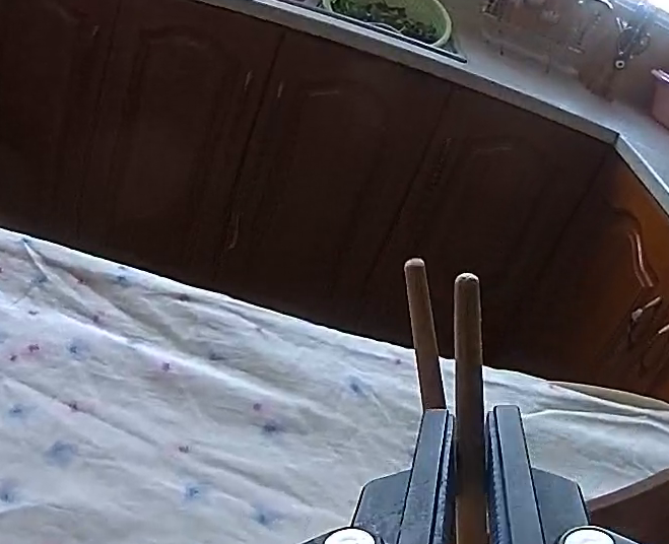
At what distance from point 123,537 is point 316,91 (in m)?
1.047

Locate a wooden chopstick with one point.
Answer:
(464, 353)

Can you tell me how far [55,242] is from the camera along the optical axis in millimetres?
1437

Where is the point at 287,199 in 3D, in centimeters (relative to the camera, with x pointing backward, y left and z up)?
(-134.0, 10.2, 15.4)

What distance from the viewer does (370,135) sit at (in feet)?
4.093

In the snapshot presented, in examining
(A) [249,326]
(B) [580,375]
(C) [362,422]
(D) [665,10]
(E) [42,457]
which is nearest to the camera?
(E) [42,457]

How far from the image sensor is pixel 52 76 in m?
1.221

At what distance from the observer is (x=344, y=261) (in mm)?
1410

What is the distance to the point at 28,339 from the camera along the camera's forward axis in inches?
14.47

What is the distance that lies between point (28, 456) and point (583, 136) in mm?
1175

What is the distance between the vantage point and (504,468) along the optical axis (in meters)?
0.097

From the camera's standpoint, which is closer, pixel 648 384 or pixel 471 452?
pixel 471 452

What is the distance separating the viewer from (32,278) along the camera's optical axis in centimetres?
41.3

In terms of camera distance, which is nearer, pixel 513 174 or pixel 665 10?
pixel 513 174

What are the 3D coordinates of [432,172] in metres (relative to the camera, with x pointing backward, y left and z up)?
(-1.274, -0.200, 0.207)

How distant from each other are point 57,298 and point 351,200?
3.163 ft

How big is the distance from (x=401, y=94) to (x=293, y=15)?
265 millimetres

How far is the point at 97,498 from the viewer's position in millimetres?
296
